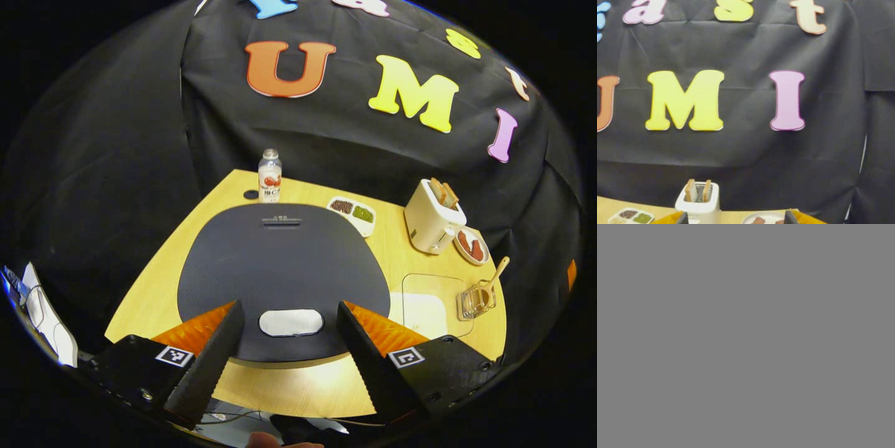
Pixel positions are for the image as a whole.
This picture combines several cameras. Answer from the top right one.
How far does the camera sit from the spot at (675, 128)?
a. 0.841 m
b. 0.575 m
a

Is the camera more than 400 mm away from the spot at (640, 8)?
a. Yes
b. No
a

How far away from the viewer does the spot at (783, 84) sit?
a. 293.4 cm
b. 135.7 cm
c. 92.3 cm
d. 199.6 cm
c

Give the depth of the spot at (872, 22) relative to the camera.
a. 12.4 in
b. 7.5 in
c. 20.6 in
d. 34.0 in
d

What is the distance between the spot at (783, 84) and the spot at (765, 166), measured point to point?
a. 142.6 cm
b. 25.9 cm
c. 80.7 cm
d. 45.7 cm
d

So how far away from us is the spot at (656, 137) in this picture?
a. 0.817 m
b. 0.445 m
a

